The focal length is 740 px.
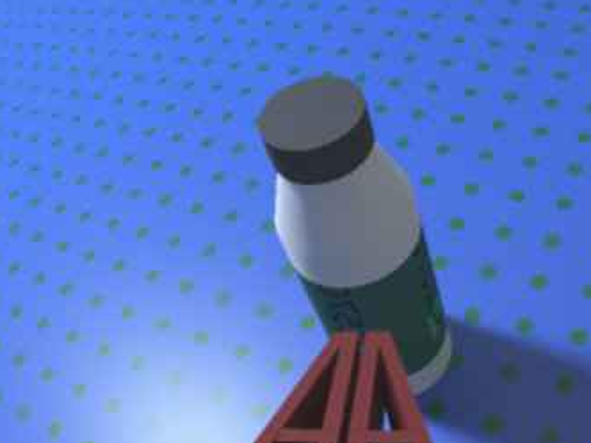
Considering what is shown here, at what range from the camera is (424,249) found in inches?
9.11

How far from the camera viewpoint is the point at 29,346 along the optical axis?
0.344 metres

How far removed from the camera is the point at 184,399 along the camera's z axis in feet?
0.987

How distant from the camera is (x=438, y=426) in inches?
10.26

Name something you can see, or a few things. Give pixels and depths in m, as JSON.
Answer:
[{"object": "bottle", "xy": [353, 225], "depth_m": 0.205}]

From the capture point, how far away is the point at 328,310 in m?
0.235
